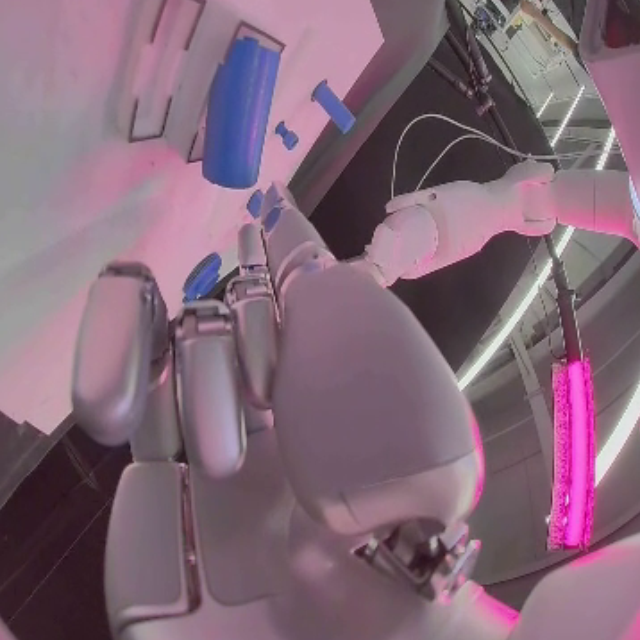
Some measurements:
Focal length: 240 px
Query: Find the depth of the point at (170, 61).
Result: Estimated at 5.9 cm.
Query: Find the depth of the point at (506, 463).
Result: Estimated at 204.0 cm.
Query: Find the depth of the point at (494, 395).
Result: Estimated at 251.2 cm.
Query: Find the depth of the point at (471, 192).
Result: Estimated at 33.8 cm.
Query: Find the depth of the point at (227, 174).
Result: Estimated at 10.5 cm.
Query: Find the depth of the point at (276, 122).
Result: Estimated at 17.1 cm.
